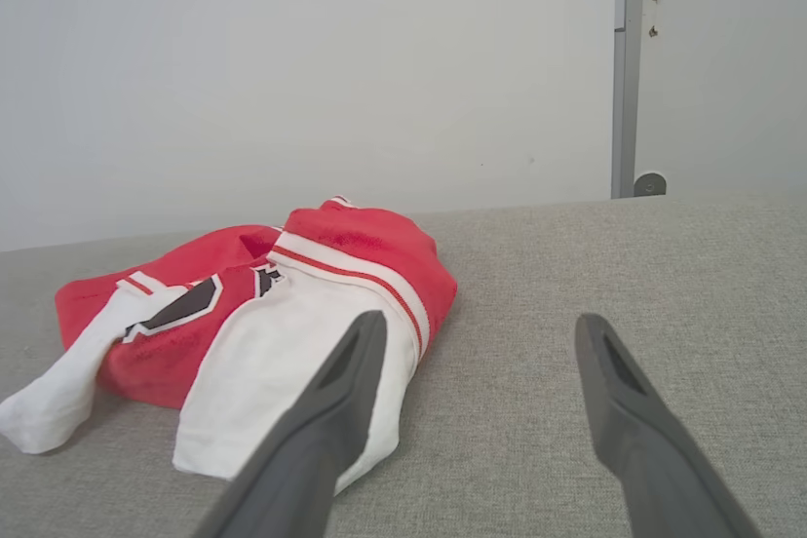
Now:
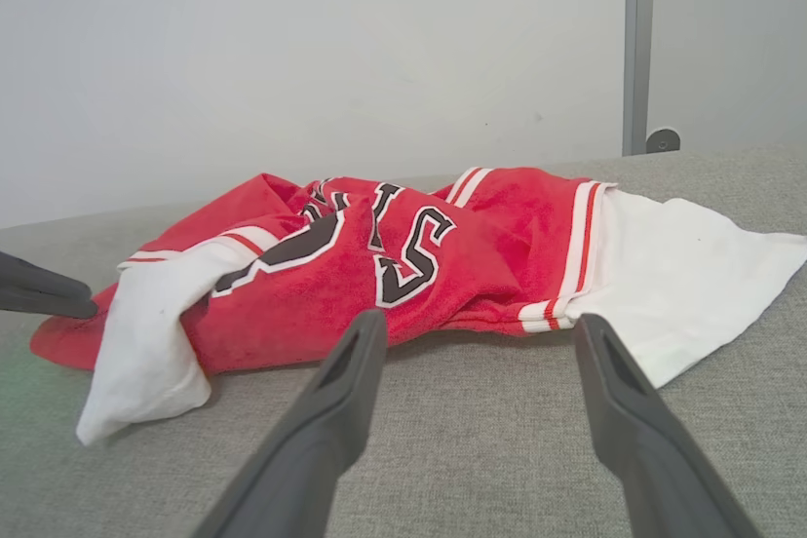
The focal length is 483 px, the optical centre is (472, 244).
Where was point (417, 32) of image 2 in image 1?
[418, 77]
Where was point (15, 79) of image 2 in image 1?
[25, 107]
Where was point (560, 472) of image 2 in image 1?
[548, 495]
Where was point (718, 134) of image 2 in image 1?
[702, 179]
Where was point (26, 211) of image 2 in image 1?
[24, 236]
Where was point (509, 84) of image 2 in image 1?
[504, 128]
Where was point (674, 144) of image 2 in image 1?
[661, 188]
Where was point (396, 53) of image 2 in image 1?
[397, 96]
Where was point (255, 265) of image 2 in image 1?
moved
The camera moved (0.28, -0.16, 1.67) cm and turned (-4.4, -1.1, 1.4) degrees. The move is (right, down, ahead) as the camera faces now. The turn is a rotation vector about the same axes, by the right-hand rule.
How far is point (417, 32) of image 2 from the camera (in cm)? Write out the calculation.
Same point in image 1: (418, 77)
Lens distortion: small
Without the rotation = (418, 77) rotated by (4.4, 1.1, -1.4) degrees = (421, 36)
Parallax in x = 421 − 417 = 4 px, too small to triangulate
Depth ≈ 53.5 cm
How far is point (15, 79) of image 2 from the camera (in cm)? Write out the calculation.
Same point in image 1: (25, 107)
Lens distortion: too large to triangulate
Depth ≈ 59.0 cm
